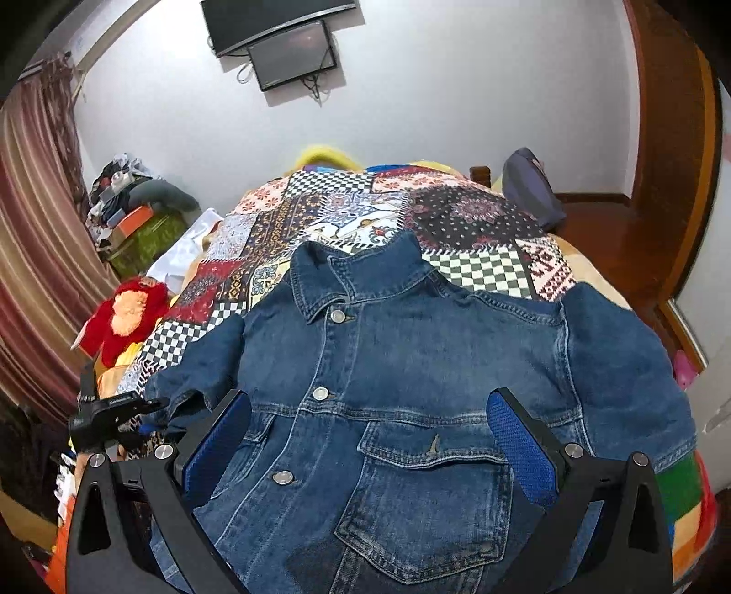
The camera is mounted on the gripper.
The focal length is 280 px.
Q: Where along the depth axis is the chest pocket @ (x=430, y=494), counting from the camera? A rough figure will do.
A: About 17 centimetres from the camera.
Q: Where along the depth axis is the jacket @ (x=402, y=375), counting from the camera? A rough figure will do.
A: About 28 centimetres from the camera.
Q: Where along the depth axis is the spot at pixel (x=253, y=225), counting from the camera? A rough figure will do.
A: About 66 centimetres from the camera.
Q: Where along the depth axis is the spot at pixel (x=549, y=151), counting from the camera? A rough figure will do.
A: About 122 centimetres from the camera.
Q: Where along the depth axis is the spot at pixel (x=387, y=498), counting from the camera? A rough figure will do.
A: About 17 centimetres from the camera.
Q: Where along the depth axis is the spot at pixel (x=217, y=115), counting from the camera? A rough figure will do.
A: About 112 centimetres from the camera.
